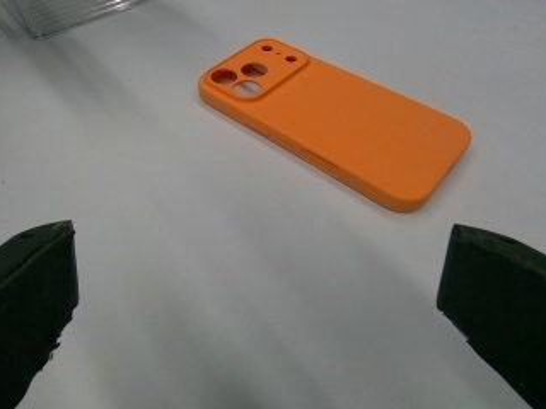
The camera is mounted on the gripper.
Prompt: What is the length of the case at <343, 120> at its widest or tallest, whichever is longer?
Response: 14.6 centimetres

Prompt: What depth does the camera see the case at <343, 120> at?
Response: 20.8 centimetres

